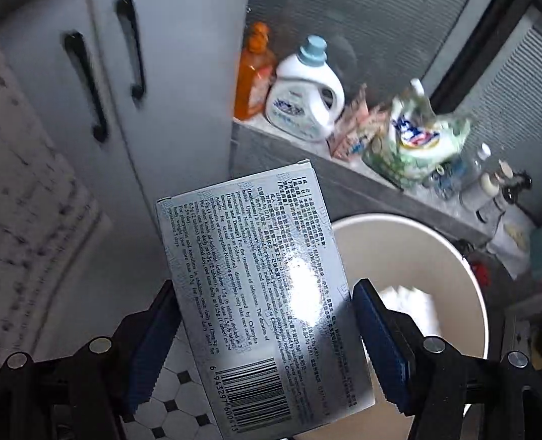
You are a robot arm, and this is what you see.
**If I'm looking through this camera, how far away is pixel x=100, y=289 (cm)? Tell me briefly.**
The depth of pixel x=100, y=289 is 39.8 centimeters.

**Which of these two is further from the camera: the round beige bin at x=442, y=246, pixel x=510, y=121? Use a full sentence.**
Between the round beige bin at x=442, y=246 and pixel x=510, y=121, the more distant from the lens is pixel x=510, y=121.

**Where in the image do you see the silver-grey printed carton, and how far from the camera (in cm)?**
x=266, y=311, 10.9 centimeters

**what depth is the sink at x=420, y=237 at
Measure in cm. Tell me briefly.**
I can't tell, because I don't see any sink.

